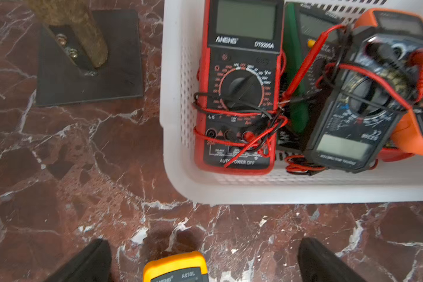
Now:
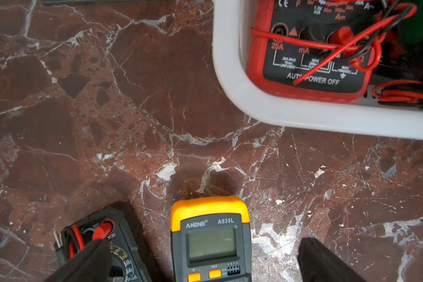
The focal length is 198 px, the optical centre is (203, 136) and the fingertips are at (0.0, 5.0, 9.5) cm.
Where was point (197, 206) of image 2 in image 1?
[163, 265]
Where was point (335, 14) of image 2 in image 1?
[244, 121]
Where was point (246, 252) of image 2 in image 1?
out of view
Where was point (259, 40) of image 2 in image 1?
[199, 139]
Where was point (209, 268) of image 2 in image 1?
out of view
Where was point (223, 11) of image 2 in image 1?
[169, 135]
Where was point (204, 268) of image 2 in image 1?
out of view
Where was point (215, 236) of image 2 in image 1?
out of view
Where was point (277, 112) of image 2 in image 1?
[211, 197]
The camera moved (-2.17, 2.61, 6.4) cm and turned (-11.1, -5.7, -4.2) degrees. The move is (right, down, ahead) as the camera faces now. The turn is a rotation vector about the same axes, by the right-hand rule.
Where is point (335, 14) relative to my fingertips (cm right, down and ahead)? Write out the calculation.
Match in image 1: (244, 121)
Lens distortion: small, but non-square pixels can throw off triangulation
Depth ≈ 12.9 cm
Right of the camera ≈ 8.6 cm
Down from the camera ≈ -7.5 cm
Offset = (right, down, depth) − fingertips = (8.6, -7.5, 12.9) − (0.0, 5.0, 9.5) = (8.6, -12.5, 3.4) cm
Between the fingers? no
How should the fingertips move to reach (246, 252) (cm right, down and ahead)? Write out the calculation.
Match in image 1: out of view, so can't triangulate
Depth ≈ 16.9 cm
Right of the camera ≈ 3.7 cm
Down from the camera ≈ 9.3 cm
Offset = (right, down, depth) − fingertips = (3.7, 9.3, 16.9) − (0.0, 5.0, 9.5) = (3.7, 4.3, 7.4) cm
Between the fingers? no
